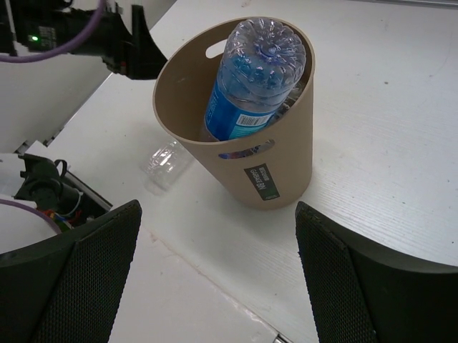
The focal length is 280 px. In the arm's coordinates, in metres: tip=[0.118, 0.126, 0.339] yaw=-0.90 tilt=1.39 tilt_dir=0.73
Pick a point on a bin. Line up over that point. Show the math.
Bin: at (269, 179)
Going straight down, the gripper lands at: (293, 285)
Error right in the picture ≈ -0.004 m
Error up in the picture ≈ 0.117 m
Picture right, in the arm's axes = (cos(yaw), sin(yaw)) = (cos(-0.90), sin(-0.90)) = (0.622, -0.783)
Picture up, in the arm's axes = (-sin(yaw), cos(yaw)) = (0.783, 0.622)
Move = error right * picture right + error up * picture up = -0.004 * (0.622, -0.783) + 0.117 * (0.783, 0.622) = (0.089, 0.076) m
Goal = tip + move = (0.118, 0.126) + (0.089, 0.076) = (0.207, 0.202) m
Length of the move = sqrt(0.089^2 + 0.076^2) = 0.117 m
Lined up before the move (within 0.02 m)? 0.117 >= 0.02, so no
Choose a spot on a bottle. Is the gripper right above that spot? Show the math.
Bottle: at (262, 61)
Going straight down, the gripper lands at: (293, 285)
Error right in the picture ≈ 0.029 m, ignoring height (the point only appears left of the landing spot because of the viewpoint)
Error up in the picture ≈ 0.115 m
Picture right, in the arm's axes = (cos(yaw), sin(yaw)) = (cos(-0.90), sin(-0.90)) = (0.622, -0.783)
Picture up, in the arm's axes = (-sin(yaw), cos(yaw)) = (0.783, 0.622)
Move = error right * picture right + error up * picture up = 0.029 * (0.622, -0.783) + 0.115 * (0.783, 0.622) = (0.108, 0.049) m
Goal = tip + move = (0.118, 0.126) + (0.108, 0.049) = (0.226, 0.175) m
Length of the move = sqrt(0.108^2 + 0.049^2) = 0.119 m
Lined up (within 0.02 m)? 0.119 >= 0.02, so no
